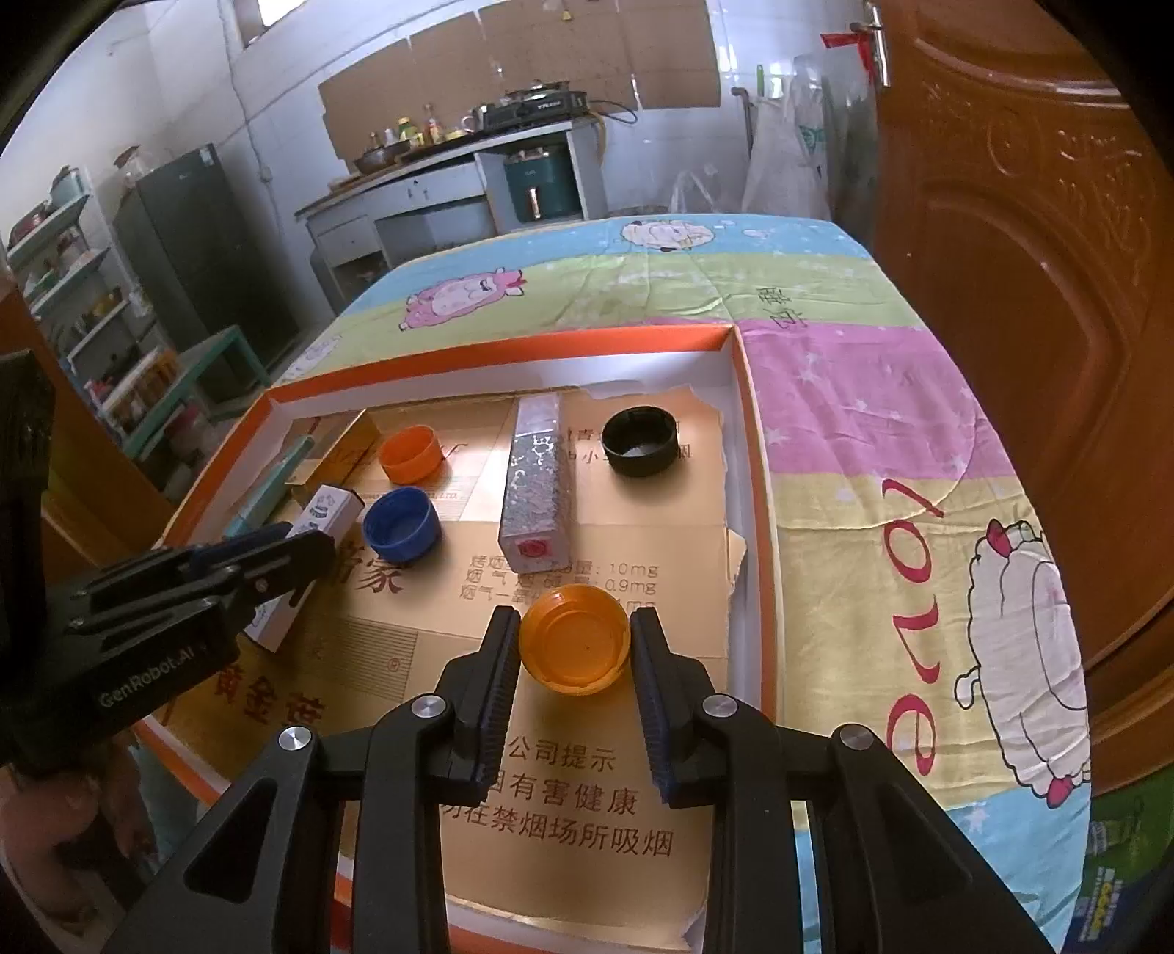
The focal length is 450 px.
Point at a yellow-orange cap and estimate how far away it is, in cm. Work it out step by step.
Position in the image: (574, 641)
Endpoints: (569, 696), (580, 584)
Size in pixels = sqrt((580 - 569)^2 + (696 - 584)^2) = 113 px
True size ≈ 3.1 cm
Distance from the camera = focal length * true size / size in pixels = 450 * 3.1 / 113 = 12.3 cm
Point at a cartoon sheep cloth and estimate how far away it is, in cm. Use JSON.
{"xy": [918, 470], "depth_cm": 15.4}
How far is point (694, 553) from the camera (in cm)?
14.7
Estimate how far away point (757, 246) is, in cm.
32.4
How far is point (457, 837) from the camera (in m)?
0.103
